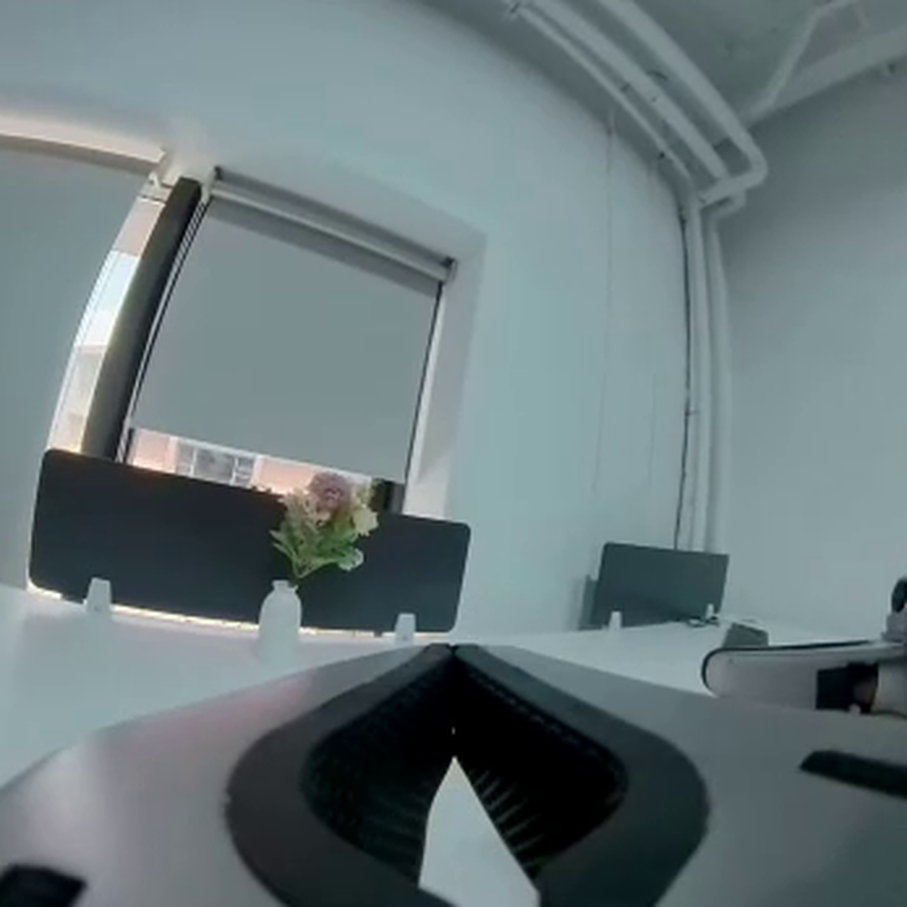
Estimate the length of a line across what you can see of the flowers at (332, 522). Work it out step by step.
Actual span ≈ 15.4 cm
Edge pixels: (273, 542), (372, 509)
Apparent span = √((372 − 273)² + (542 − 509)²) = 104 px
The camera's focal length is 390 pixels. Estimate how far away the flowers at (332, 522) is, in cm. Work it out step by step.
Depth = focal length × actual span ÷ apparent span = 390 × 15.4 ÷ 104 = 57.8 cm
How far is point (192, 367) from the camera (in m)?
0.79
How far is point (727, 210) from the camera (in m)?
1.51
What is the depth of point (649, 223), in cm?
140.7
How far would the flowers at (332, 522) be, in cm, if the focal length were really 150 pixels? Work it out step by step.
Depth = focal length × actual span ÷ apparent span = 150 × 15.4 ÷ 104 = 22.2 cm
